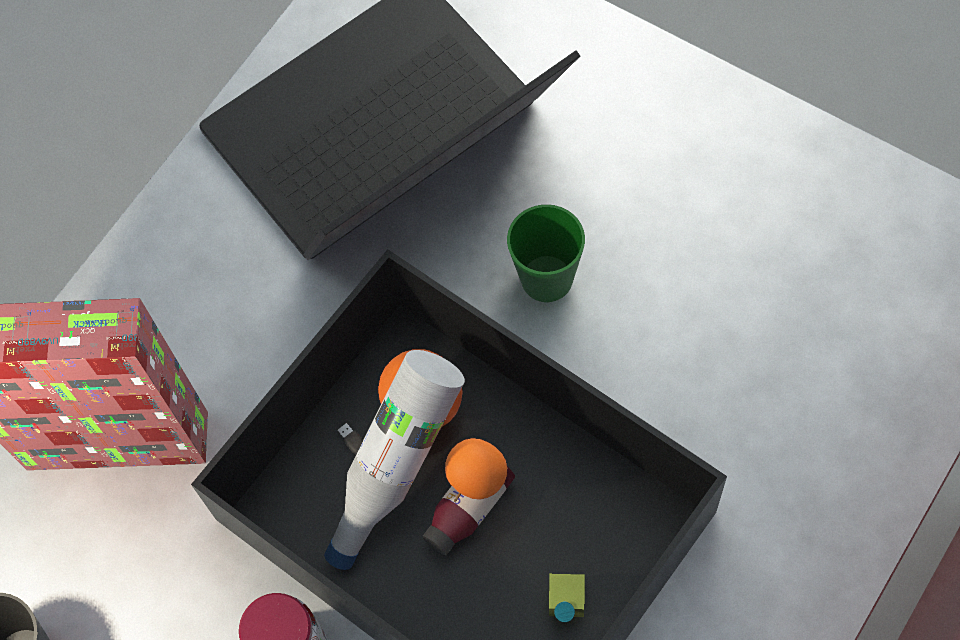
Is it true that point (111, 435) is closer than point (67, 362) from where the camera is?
No

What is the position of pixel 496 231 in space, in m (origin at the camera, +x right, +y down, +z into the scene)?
(0.018, -0.095, 1.741)

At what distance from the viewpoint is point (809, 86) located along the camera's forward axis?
2.788 metres

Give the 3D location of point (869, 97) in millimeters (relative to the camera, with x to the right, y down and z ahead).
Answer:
(666, -381, 2774)

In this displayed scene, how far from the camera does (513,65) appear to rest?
1.822 m

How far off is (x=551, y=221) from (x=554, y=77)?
146 millimetres

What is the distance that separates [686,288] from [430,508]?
1.169 feet

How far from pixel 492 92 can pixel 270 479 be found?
1.626 ft

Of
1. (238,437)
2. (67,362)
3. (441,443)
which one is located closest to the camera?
(67,362)

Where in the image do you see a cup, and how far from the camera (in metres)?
[546, 250], 1.713 metres

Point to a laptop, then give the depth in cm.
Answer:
(367,117), 179.0 cm

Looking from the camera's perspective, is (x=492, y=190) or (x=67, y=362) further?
(x=492, y=190)

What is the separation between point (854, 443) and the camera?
1.629m

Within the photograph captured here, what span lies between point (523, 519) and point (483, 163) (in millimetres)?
406

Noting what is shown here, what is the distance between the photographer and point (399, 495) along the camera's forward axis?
1.537 meters

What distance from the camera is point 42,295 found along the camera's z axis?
2703 mm

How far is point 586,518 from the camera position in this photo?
1609 mm

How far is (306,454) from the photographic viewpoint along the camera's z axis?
64.94 inches

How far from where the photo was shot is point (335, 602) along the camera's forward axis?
1.534 meters
